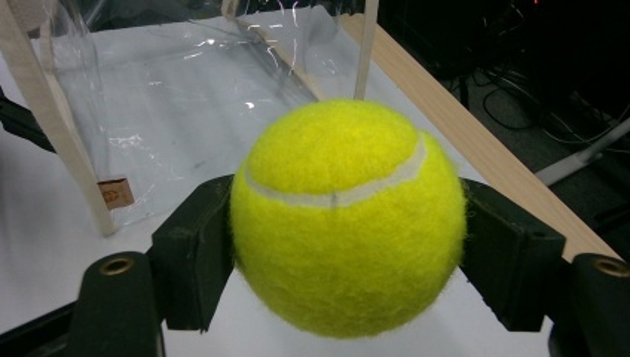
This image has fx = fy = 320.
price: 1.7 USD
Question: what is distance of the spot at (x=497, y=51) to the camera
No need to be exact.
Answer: approximately 165 centimetres

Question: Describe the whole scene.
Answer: A bright yellow-green tennis ball with a pale curved seam is held between two dark gripper fingers. Behind it, a clear plastic item with cream-coloured edging and a small brown tag rests on a white surface. A light wood edge runs along the right, with a dark area and some cables beyond it.

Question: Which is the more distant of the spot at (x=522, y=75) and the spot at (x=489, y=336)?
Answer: the spot at (x=522, y=75)

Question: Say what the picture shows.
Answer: A gripper holds a fuzzy yellow-green tennis ball above a white surface, with a clear plastic item trimmed in cream behind it.

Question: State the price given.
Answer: 1.7 USD

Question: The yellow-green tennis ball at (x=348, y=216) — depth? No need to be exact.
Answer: approximately 6 centimetres

